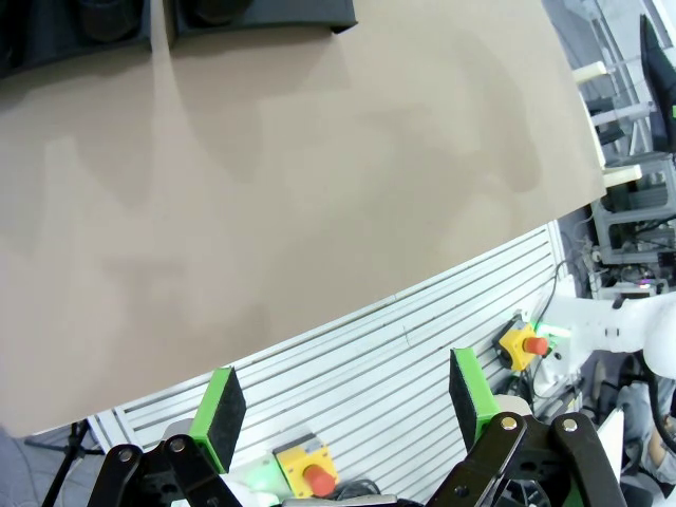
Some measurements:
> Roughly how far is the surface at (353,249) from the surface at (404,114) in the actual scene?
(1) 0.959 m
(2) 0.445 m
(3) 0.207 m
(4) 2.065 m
3
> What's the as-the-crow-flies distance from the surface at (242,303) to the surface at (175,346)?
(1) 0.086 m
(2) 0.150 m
1
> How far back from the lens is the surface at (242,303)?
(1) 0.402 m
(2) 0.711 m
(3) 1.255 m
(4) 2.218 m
1
